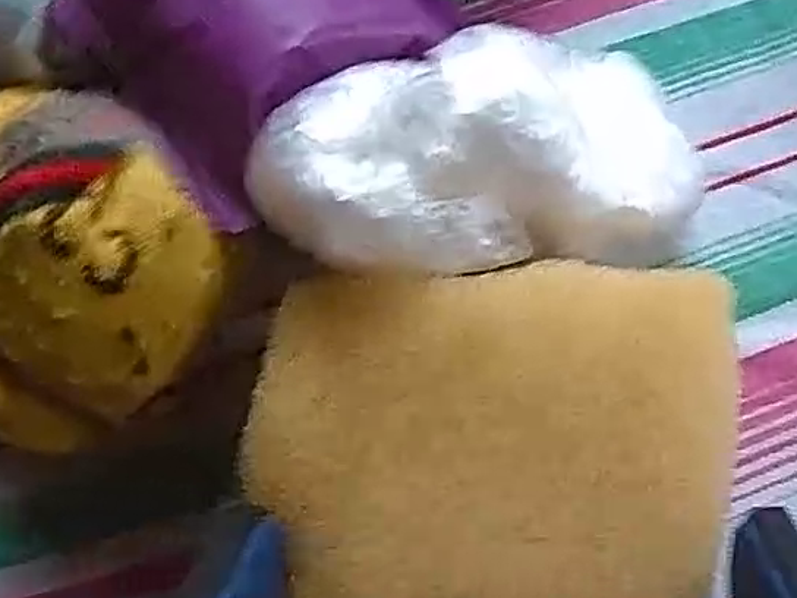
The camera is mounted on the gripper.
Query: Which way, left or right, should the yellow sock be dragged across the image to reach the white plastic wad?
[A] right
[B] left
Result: [A]
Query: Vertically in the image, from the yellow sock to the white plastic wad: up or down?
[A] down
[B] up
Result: [B]
